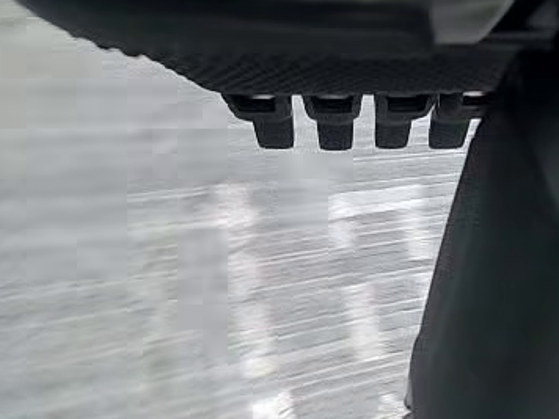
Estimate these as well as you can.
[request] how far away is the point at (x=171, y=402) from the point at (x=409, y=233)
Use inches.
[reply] 16.2 in.
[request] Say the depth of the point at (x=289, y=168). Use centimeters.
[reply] 72.5 cm.
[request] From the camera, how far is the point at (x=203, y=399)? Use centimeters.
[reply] 57.9 cm.
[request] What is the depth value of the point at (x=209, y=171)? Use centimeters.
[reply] 69.8 cm.
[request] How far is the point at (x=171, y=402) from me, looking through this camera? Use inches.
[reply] 22.5 in.
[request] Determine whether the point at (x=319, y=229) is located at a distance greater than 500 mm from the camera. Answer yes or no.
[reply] Yes.
